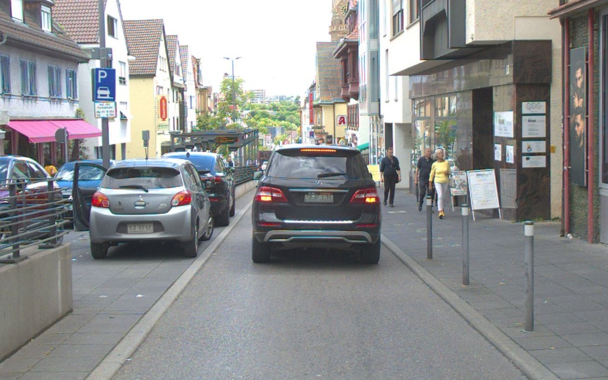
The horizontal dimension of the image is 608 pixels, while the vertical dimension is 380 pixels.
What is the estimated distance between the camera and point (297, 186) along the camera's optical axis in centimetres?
1059

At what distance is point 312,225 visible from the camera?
34.6ft

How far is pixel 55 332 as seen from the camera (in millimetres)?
6717

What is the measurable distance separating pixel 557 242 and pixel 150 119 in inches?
2261

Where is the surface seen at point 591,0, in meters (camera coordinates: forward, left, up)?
(11.11, -4.22, 2.65)

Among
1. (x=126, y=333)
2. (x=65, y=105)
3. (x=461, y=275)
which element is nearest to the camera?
(x=126, y=333)

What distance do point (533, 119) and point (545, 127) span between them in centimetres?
30

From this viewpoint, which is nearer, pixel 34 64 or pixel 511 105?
pixel 511 105

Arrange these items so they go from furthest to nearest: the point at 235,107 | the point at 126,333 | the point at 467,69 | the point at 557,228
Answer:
the point at 235,107
the point at 467,69
the point at 557,228
the point at 126,333

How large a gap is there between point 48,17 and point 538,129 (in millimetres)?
30958

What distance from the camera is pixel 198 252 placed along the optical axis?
462 inches

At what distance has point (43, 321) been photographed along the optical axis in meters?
6.62

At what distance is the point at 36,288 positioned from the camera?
6.39 metres

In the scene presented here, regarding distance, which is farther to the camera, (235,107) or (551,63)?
(235,107)

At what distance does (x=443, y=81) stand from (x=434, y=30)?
350cm

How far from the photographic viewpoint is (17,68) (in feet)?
112

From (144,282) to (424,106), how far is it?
19.8m

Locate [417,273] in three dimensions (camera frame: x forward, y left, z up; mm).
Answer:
(10534, -1560, -1087)

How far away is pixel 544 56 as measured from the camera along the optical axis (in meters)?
15.9

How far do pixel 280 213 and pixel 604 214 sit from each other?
5.15 m

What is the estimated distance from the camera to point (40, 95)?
3709cm

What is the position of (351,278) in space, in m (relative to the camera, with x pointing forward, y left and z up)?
(10.10, -0.62, -1.10)

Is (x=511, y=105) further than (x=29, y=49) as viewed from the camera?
No
